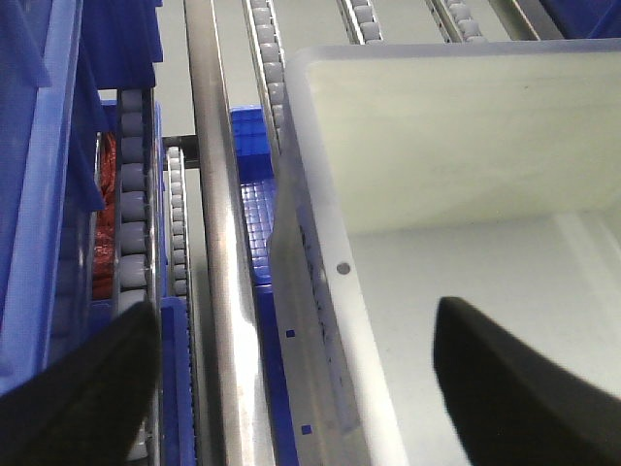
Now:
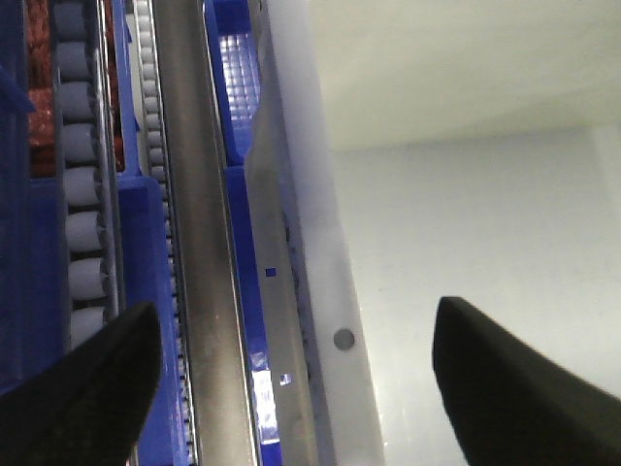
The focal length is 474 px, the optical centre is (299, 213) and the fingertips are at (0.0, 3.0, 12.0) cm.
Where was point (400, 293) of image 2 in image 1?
[405, 353]
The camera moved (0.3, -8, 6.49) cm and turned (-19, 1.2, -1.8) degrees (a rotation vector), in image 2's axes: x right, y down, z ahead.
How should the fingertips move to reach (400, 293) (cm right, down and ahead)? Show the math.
Same point in image 1: (405, 353)
Lens distortion: small
Without the rotation = (405, 353) rotated by (19, -1.2, 1.8) degrees = (389, 195)
Parallax in y = 195 - 293 = -98 px
Pixels from centre = 195 - 213 = -18 px
Depth = (focal length * move down - pixels from centre * move ahead) / parallax = (474 * (-8) - (-18) * 6.49) / (-98) = (-3792 - (-116.82)) / (-98) = -3675.18 / (-98) = 37.5 cm
Right of the camera = (x - centre x) * depth / focal length = (400 - 299) * 37.5 / 474 = 8.0 cm
Down from the camera = (y - centre y) * depth / focal length = (293 - 213) * 37.5 / 474 = 6.3 cm
From the fingertips = (right, down, depth) - fingertips = (8.0, 6.3, 37.5) - (0.0, 3.0, 12.0) = (8.0, 3.3, 25.5) cm
If I closed now, would that point be between the fingertips? no
